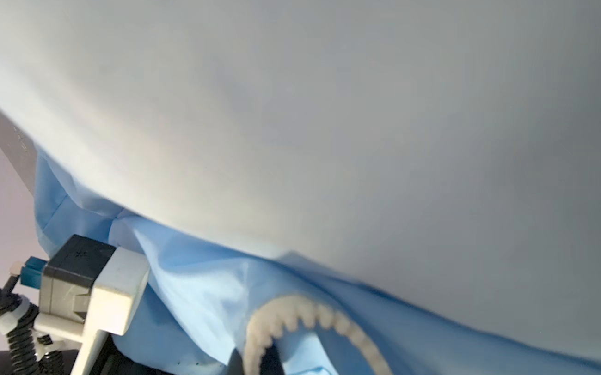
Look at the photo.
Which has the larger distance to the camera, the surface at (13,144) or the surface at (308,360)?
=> the surface at (13,144)
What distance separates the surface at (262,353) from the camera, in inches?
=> roughly 3.4 inches
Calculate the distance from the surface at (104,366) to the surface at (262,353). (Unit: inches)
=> roughly 5.4 inches
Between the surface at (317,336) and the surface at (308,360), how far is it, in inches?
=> roughly 0.4 inches
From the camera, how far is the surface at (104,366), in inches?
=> roughly 6.4 inches
